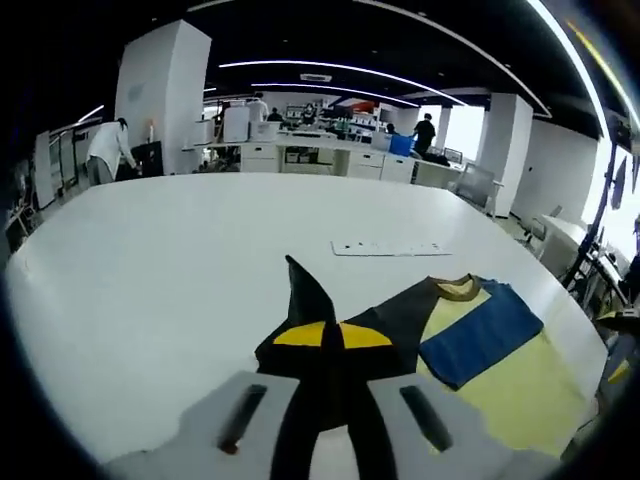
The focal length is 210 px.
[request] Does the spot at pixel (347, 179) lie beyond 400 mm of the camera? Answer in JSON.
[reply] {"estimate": true}
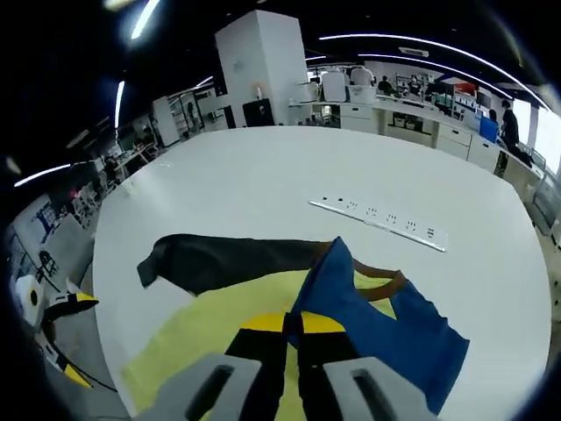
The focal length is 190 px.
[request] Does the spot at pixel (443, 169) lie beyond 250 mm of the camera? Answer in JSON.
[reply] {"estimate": true}
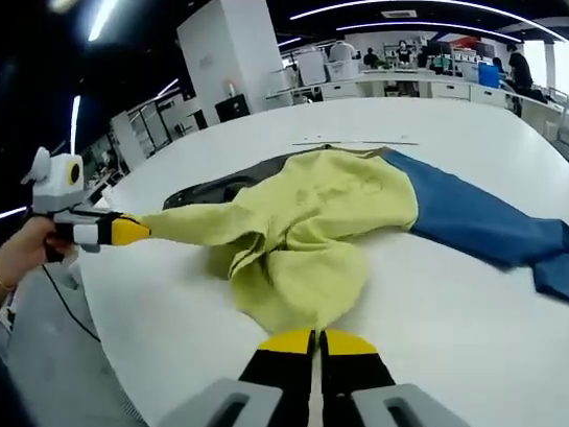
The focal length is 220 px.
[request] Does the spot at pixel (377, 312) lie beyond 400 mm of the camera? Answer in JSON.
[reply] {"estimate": false}
